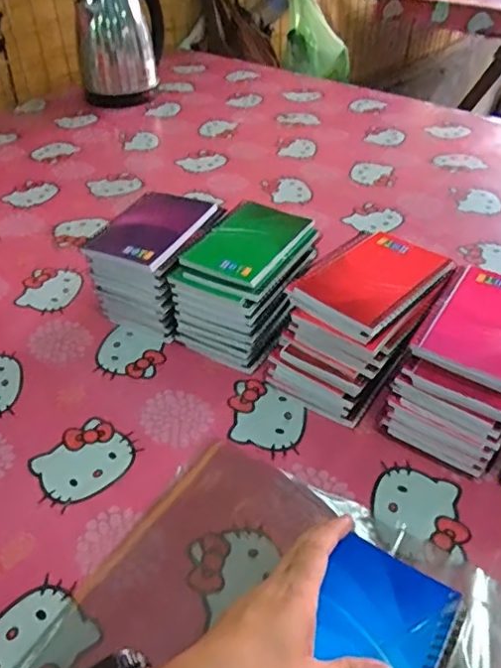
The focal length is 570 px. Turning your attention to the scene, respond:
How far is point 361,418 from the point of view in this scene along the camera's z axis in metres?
0.518

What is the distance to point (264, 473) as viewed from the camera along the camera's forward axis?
1.561 ft

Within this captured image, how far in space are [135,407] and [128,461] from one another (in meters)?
0.058

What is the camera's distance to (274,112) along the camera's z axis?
1119 millimetres

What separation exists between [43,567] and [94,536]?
4.1 centimetres

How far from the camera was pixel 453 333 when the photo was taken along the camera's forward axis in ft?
1.454

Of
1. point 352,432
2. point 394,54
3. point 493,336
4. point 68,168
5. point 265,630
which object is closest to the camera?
point 265,630

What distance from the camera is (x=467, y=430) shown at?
0.445 metres

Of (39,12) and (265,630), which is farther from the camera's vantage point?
(39,12)

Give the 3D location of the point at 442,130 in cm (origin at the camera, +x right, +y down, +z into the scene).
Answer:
(35.1, -37.1, 103.7)

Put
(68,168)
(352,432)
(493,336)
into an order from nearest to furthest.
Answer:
(493,336) → (352,432) → (68,168)

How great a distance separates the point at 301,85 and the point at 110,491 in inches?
40.96

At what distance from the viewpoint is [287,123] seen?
3.469 feet

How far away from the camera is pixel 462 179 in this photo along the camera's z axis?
89.1 centimetres

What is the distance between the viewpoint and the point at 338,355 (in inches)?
19.37

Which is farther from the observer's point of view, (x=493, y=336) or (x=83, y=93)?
(x=83, y=93)

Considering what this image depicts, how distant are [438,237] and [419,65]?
2118 mm

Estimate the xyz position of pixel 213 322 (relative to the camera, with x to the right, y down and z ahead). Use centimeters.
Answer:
(-3.5, -1.1, 54.2)

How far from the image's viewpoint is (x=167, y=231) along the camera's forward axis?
566 mm

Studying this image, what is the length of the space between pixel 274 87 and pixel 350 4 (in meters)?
0.961

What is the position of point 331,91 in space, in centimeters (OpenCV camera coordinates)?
(17.2, -51.2, 120.3)

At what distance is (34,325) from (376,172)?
1.901 feet

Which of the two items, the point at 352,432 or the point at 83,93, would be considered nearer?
the point at 352,432
